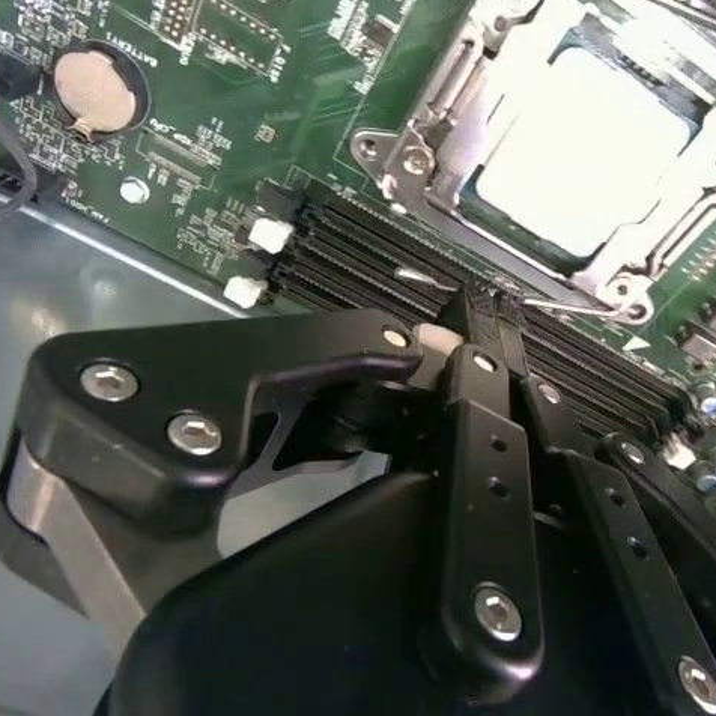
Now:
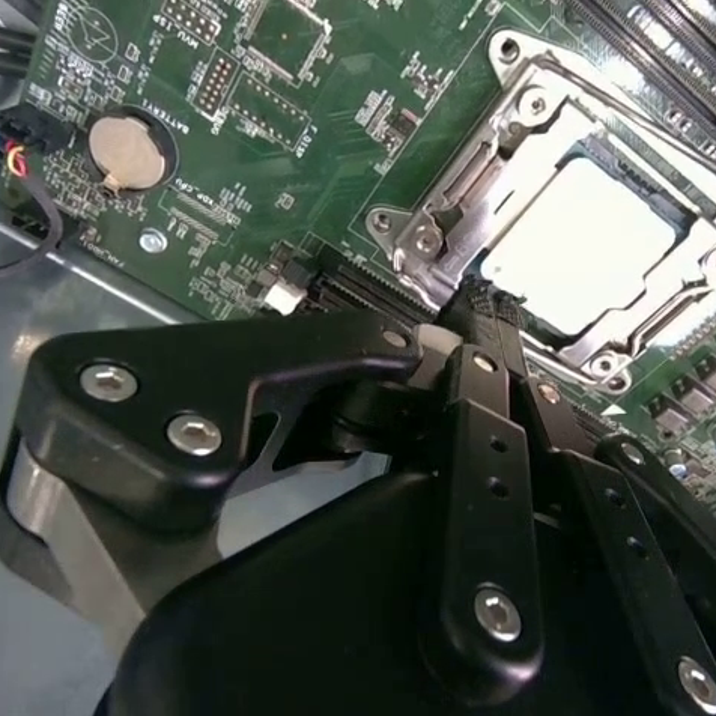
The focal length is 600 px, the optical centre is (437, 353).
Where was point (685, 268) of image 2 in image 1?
[702, 171]
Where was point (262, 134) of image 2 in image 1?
[233, 60]
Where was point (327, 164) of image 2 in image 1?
[304, 87]
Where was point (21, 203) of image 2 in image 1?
out of view
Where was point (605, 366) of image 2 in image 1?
[622, 291]
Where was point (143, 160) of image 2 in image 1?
[112, 98]
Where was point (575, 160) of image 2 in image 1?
[568, 51]
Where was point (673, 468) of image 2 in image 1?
[705, 403]
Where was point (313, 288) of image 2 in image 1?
[300, 222]
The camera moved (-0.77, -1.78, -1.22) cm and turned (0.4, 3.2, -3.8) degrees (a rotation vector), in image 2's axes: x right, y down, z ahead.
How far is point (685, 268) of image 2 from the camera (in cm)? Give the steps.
Match in image 1: (702, 171)
Lens distortion: small
Without the rotation = (702, 171) rotated by (-0.4, -3.2, 3.8) degrees = (673, 196)
Parallax in y = 196 - 268 = -72 px
Pixels from centre = 196 - 353 = -157 px
Depth = (focal length * move down - pixels from centre * move ahead) / parallax = (600 * (-1.78) - (-157) * (-1.22)) / (-72) = (-1068 - 191.54) / (-72) = -1259.54 / (-72) = 17.5 cm
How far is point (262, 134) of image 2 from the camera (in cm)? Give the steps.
Match in image 1: (233, 60)
Lens distortion: small
Without the rotation = (233, 60) rotated by (-0.4, -3.2, 3.8) degrees = (216, 45)
Parallax in y = 45 - 134 = -89 px
Pixels from centre = 45 - 353 = -308 px
Depth = (focal length * move down - pixels from centre * move ahead) / parallax = (600 * (-1.78) - (-308) * (-1.22)) / (-89) = (-1068 - 375.76) / (-89) = -1443.76 / (-89) = 16.2 cm
